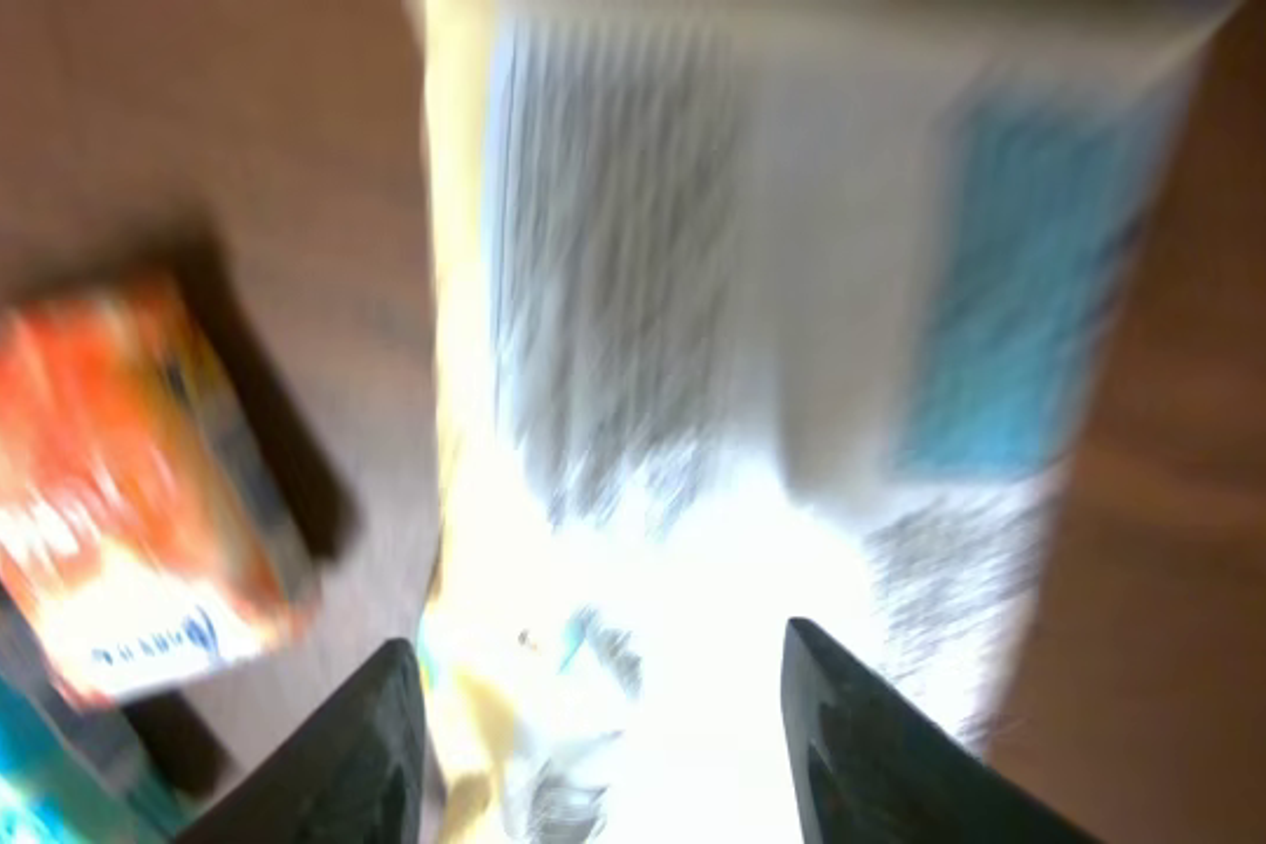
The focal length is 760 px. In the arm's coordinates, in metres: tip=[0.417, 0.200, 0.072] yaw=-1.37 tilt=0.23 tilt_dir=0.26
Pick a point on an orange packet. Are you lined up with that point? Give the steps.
Orange packet: at (69, 420)
Going straight down, the gripper lands at: (585, 573)
Error right in the picture ≈ -0.092 m
Error up in the picture ≈ 0.026 m
Picture right, in the arm's axes = (cos(yaw), sin(yaw)) = (cos(-1.37), sin(-1.37)) = (0.199, -0.980)
Picture up, in the arm's axes = (-sin(yaw), cos(yaw)) = (0.980, 0.199)
Move = error right · picture right + error up · picture up = -0.092 · (0.199, -0.980) + 0.026 · (0.980, 0.199) = (0.007, 0.095) m
Goal = tip + move = (0.417, 0.200) + (0.007, 0.095) = (0.424, 0.295) m
Length of the move = √(0.007² + 0.095²) = 0.095 m
Lined up (within 0.02 m)? 0.095 ≥ 0.02, so no
